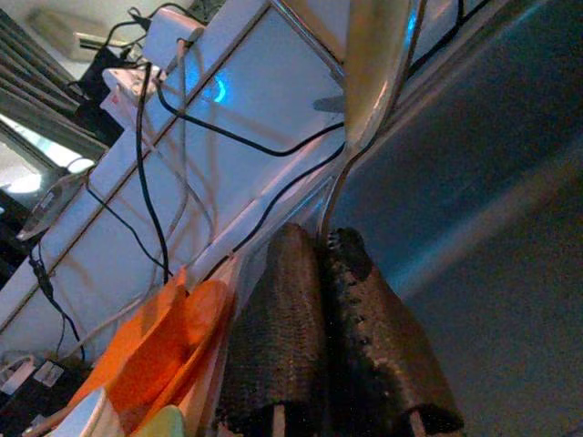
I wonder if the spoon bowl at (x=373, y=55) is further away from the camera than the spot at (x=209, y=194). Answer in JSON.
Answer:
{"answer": false}
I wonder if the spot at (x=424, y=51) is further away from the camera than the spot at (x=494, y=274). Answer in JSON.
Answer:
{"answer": true}
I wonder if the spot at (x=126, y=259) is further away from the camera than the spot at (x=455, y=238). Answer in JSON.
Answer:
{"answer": true}
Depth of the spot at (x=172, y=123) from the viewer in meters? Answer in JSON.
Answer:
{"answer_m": 0.467}
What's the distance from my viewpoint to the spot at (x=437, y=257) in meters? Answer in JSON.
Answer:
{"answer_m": 0.422}
